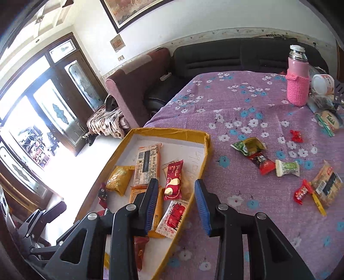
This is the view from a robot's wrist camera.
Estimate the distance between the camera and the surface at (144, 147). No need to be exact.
~0.35 meters.
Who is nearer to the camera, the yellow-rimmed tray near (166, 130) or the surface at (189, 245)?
The surface at (189, 245).
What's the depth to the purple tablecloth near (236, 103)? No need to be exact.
~0.37 meters.
